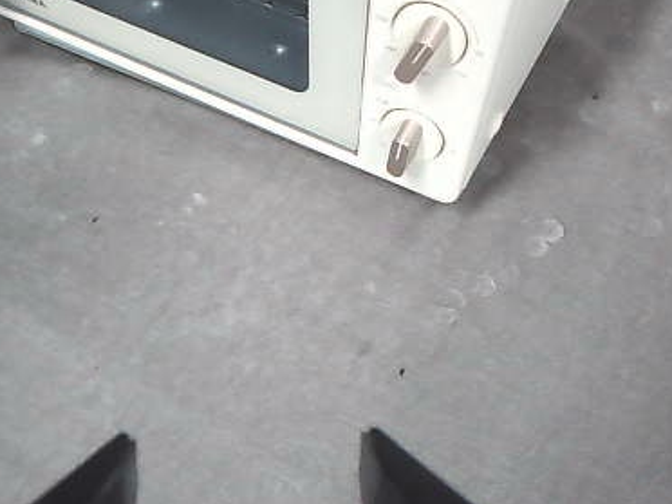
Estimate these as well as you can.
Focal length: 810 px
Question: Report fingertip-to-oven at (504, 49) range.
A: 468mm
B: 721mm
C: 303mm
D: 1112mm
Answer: C

